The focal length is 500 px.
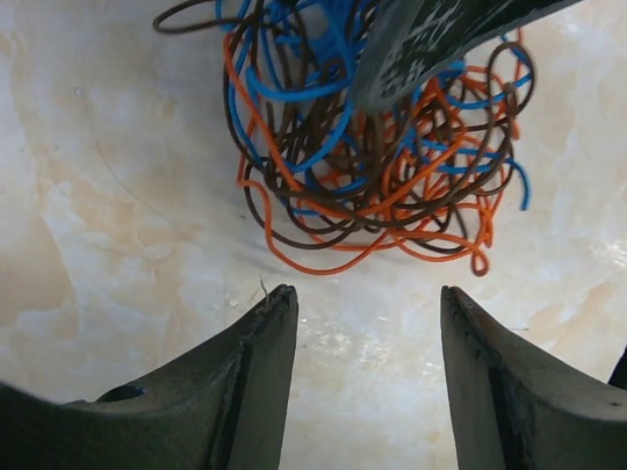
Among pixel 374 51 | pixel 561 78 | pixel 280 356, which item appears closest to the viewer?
pixel 374 51

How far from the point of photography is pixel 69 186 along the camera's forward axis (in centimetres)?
18.5

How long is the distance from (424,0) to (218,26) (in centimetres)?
10.9

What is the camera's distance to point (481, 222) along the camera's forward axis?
192mm

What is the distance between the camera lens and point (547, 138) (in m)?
0.189

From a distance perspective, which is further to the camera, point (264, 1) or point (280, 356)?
point (264, 1)

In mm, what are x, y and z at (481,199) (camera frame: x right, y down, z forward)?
(66, -14, 190)

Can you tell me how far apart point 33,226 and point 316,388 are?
0.122 meters

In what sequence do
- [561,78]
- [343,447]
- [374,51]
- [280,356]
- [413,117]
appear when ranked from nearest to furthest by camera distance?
[374,51] → [280,356] → [413,117] → [561,78] → [343,447]

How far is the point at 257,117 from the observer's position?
0.157 m

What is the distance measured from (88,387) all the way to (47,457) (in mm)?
177

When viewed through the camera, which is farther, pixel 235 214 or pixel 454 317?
pixel 235 214

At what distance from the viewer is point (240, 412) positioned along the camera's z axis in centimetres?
8.7

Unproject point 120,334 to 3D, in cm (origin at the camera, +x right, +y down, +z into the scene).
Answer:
(-7.2, 3.8, 19.8)

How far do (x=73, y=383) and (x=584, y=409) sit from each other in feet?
0.630

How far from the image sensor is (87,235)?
18.9cm

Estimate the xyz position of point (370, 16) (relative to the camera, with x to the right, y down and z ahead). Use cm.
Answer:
(1.9, -7.0, 16.0)

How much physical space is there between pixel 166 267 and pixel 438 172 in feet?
0.345

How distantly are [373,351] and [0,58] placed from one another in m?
0.168

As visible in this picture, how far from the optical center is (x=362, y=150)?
6.20 inches

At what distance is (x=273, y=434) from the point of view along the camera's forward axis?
0.374 feet

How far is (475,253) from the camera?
0.642 ft

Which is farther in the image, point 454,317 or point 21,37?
point 21,37
